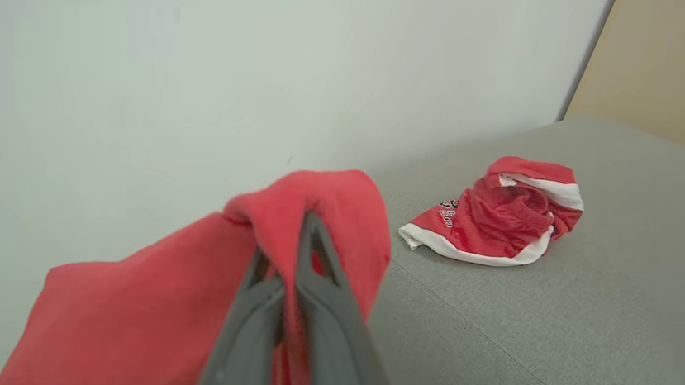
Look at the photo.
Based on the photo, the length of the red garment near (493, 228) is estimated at 214 millimeters.
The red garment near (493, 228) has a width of 128 millimeters.
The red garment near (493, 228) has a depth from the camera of 555 millimeters.
